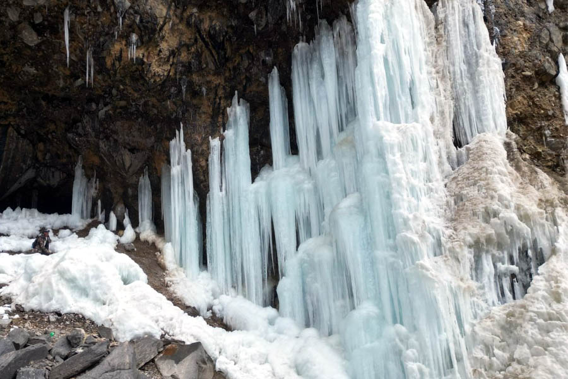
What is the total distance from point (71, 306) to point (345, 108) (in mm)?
7386

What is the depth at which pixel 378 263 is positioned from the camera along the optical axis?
822cm

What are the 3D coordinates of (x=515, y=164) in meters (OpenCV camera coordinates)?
(4.22, -0.45, 8.38)

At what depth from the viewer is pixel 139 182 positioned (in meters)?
14.8

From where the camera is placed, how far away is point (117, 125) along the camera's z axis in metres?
13.7

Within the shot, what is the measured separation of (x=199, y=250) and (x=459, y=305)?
7.87m

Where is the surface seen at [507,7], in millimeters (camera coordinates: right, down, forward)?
(4871, -3964, 10031)

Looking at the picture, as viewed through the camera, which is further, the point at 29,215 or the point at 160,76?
the point at 29,215

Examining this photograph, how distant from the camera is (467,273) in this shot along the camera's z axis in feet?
24.6

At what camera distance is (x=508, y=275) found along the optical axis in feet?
24.4

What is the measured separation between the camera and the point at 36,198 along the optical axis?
1650cm

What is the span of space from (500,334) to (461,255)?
4.34ft

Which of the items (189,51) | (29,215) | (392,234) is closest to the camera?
(392,234)

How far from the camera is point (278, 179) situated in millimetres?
11539

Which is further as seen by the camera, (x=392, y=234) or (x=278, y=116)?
(x=278, y=116)

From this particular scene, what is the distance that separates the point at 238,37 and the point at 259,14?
83cm

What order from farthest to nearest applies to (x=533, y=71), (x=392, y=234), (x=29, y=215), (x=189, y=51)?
(x=29, y=215), (x=189, y=51), (x=533, y=71), (x=392, y=234)

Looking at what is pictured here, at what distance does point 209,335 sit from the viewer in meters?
9.68

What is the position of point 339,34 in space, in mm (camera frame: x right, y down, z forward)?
(1334, -3699, 11000)

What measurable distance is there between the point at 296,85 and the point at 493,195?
5716 millimetres

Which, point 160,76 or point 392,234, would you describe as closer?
point 392,234

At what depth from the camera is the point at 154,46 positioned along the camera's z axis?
11695 mm

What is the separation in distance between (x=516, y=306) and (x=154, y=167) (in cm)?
1072
